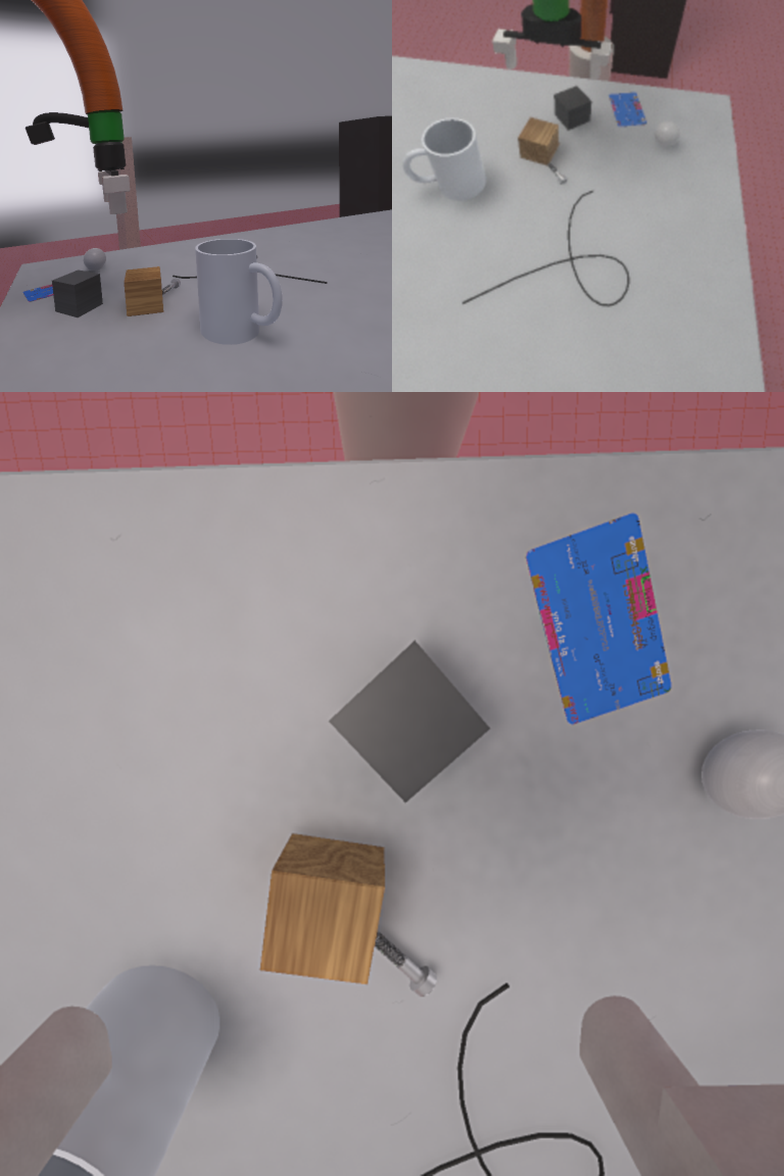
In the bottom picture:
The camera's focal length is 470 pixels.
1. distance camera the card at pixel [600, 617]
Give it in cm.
22.6 cm
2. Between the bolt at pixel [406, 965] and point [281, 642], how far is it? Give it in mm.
181 mm
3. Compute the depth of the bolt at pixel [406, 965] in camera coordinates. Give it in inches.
10.1 in
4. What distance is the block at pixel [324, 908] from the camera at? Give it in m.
0.205 m
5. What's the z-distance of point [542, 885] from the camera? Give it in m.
0.259 m
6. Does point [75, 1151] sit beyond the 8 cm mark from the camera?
yep
